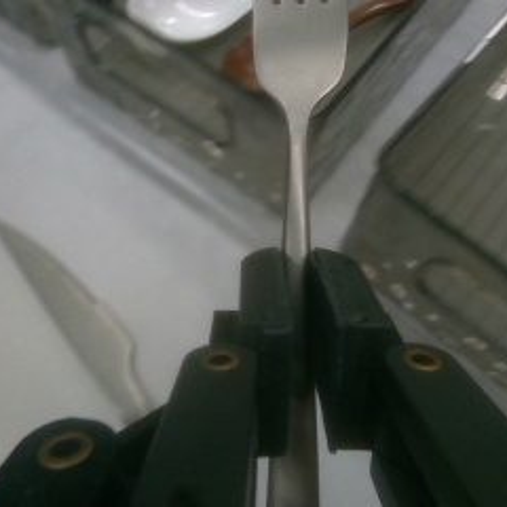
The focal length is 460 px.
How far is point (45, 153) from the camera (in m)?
0.24
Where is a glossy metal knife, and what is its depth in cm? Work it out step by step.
Location: (77, 307)
Edge pixels: (57, 325), (93, 298)
Span in pixels = √((93 - 57)² + (325 - 298)²) = 45 px
Actual span ≈ 1.9 cm
Depth = focal length × actual span / span in pixels = 460 × 1.9 / 45 = 19.4 cm
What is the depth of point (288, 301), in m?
0.08
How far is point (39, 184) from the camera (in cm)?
23.0
